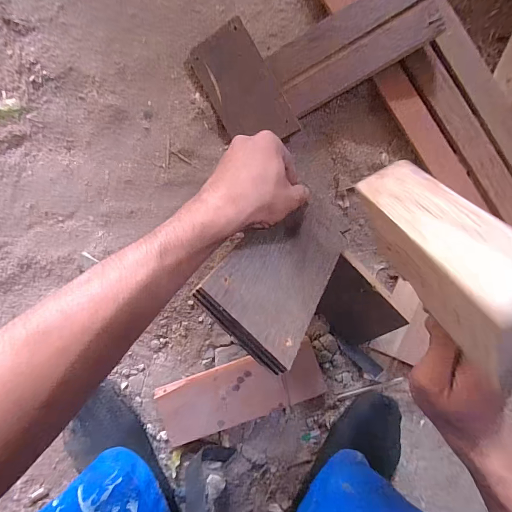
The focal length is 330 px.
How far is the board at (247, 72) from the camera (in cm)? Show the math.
Edge pixels: (220, 27), (281, 139)
Real size ≈ 15.3 cm
Apparent size = sqrt((281 - 220)^2 + (139 - 27)^2) = 128 px
Distance from the camera = focal length * real size / apparent size = 330 * 15.3 / 128 = 39.4 cm
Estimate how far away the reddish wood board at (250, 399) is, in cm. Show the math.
Edge pixels: (160, 420), (318, 363)
Real size ≈ 21.6 cm
Apparent size = sqrt((318 - 160)^2 + (420 - 363)^2) = 168 px
Distance from the camera = focal length * real size / apparent size = 330 * 21.6 / 168 = 42.4 cm
